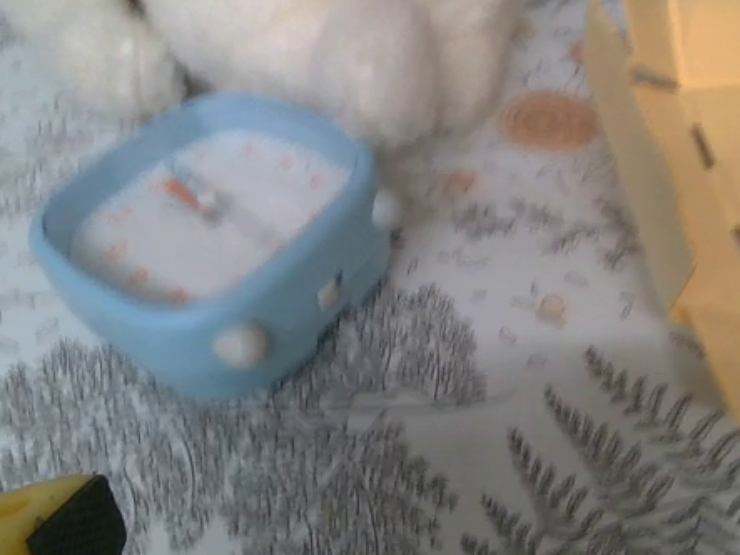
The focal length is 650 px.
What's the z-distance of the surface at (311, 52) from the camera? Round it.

0.21 meters

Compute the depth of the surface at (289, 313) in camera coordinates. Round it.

0.18 meters

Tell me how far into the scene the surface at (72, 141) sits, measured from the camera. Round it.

0.28 meters

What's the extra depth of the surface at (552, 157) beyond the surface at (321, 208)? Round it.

0.06 meters

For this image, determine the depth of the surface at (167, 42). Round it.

0.25 meters

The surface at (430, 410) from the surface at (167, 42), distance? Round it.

0.17 meters

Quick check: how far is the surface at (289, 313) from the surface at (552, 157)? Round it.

0.14 meters

